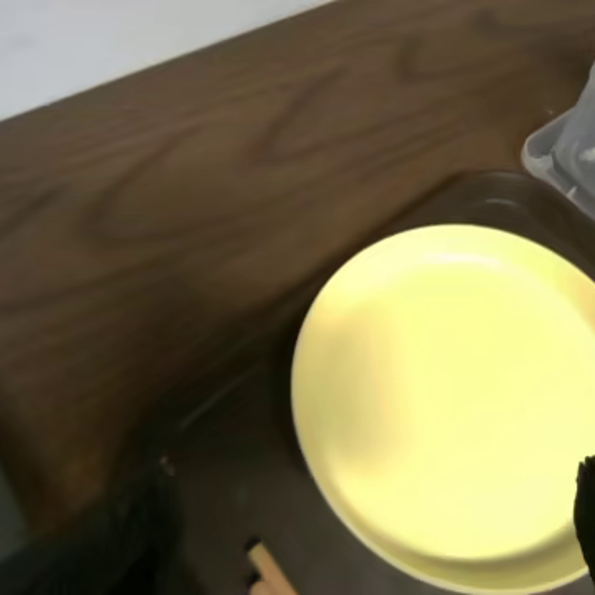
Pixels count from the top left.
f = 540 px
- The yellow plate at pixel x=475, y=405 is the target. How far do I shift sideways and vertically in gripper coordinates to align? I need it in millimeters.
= 54 right and 100 down
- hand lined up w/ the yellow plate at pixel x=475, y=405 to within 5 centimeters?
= No
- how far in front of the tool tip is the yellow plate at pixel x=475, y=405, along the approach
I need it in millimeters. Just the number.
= 154
